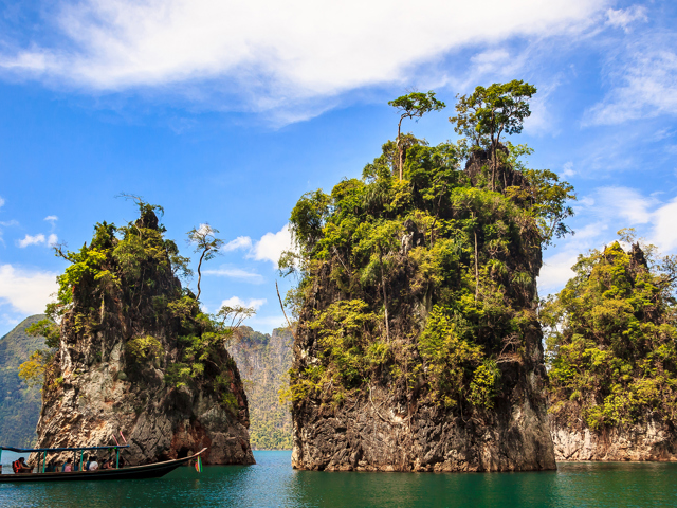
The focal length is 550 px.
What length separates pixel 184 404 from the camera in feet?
138

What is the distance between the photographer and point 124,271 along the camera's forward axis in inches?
1520

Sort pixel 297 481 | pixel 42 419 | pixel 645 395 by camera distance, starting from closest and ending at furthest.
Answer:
pixel 297 481
pixel 42 419
pixel 645 395

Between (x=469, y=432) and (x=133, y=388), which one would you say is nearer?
(x=469, y=432)

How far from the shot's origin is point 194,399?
142 ft

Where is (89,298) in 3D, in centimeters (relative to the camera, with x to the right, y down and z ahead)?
(-1689, 304, 3719)

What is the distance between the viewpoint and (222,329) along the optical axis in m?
45.6

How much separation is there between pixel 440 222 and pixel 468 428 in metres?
12.5

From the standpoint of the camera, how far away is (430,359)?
30.9 meters

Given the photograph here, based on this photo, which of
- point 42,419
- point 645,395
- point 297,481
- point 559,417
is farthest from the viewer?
point 559,417

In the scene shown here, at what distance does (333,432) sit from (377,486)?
948 cm

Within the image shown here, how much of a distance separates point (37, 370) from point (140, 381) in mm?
7021

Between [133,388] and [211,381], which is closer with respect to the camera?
[133,388]

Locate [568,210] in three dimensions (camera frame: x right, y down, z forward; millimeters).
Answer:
(17065, -3259, 40815)

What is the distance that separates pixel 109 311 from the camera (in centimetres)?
3735

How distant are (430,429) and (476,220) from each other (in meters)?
13.3

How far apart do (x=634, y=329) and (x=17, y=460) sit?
43517 mm

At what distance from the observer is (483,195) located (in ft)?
116

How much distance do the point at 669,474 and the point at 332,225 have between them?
80.2 ft

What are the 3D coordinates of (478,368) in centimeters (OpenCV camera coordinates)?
(768, 629, 3014)

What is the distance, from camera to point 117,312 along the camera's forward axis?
124 ft

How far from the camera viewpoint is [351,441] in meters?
32.9

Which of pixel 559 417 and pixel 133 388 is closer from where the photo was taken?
pixel 133 388
